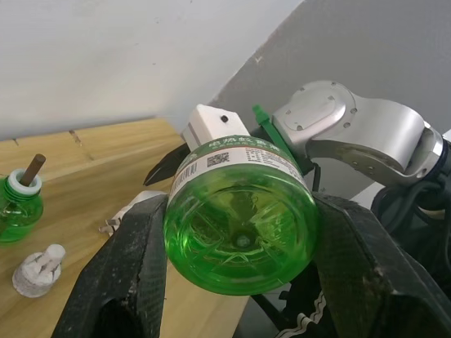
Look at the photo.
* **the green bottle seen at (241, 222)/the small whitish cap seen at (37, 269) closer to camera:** The green bottle.
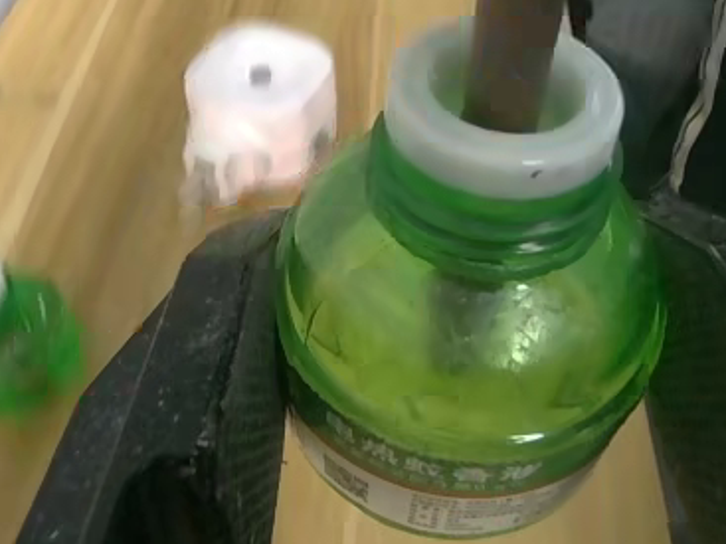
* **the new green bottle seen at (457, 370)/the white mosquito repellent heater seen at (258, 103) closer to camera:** The new green bottle.
